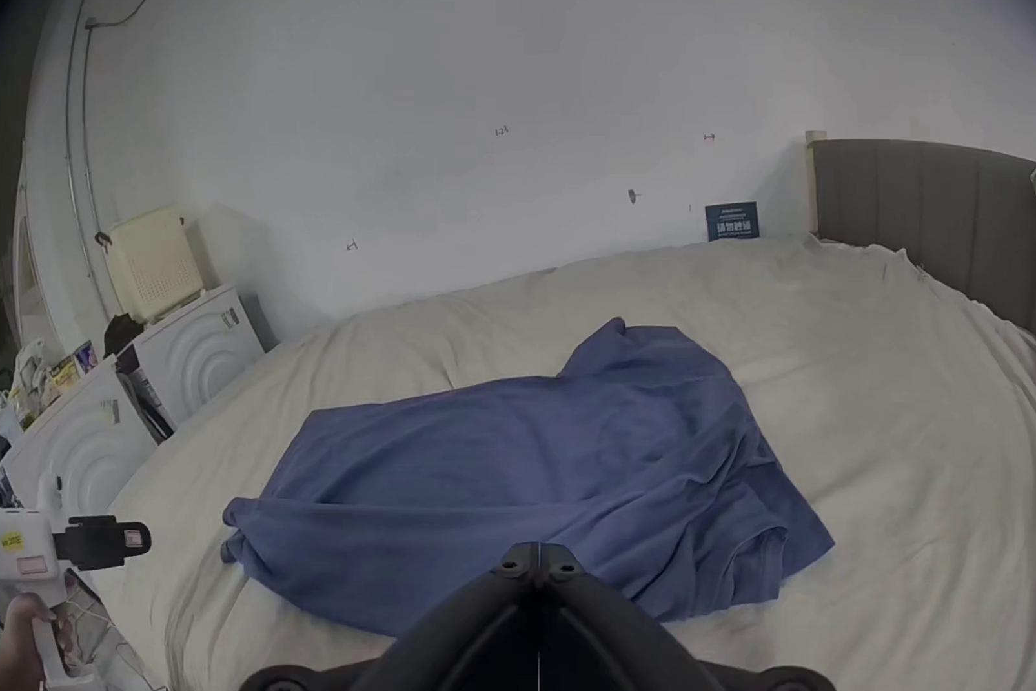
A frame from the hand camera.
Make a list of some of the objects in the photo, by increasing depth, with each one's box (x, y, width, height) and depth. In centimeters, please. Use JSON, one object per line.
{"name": "blue cloth", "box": [223, 319, 610, 316], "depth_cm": 31.8}
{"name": "dark blue box", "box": [705, 201, 55, 40], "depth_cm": 96.6}

